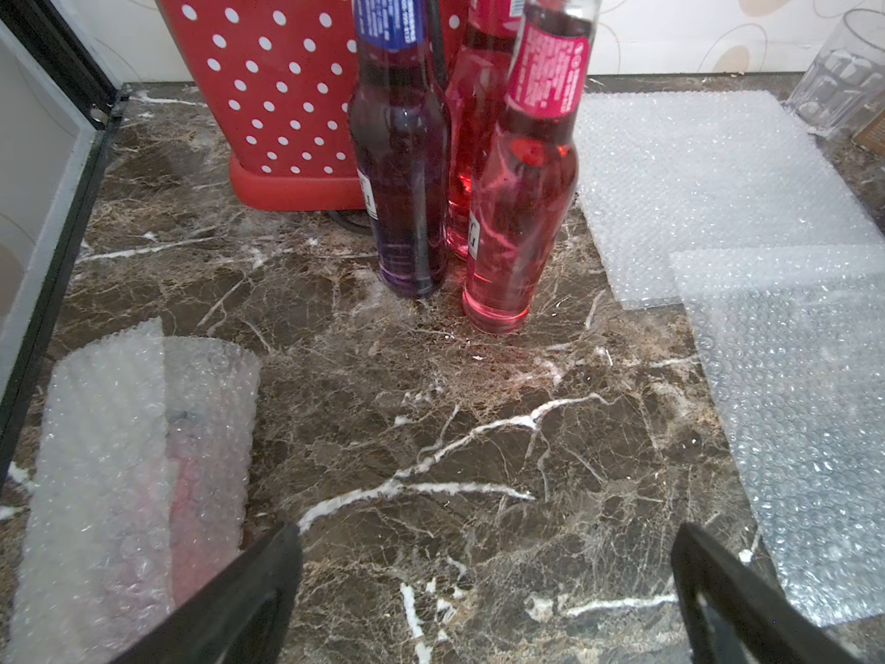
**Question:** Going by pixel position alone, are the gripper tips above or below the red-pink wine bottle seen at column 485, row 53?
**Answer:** below

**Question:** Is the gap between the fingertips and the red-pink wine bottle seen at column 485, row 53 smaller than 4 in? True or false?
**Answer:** false

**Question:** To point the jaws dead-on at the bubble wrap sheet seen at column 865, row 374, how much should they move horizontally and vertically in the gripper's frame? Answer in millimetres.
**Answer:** right 314, down 80

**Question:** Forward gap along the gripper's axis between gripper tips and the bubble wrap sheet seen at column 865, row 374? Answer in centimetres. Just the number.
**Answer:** 20

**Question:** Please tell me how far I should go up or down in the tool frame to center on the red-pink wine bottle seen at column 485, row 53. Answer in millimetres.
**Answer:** up 121

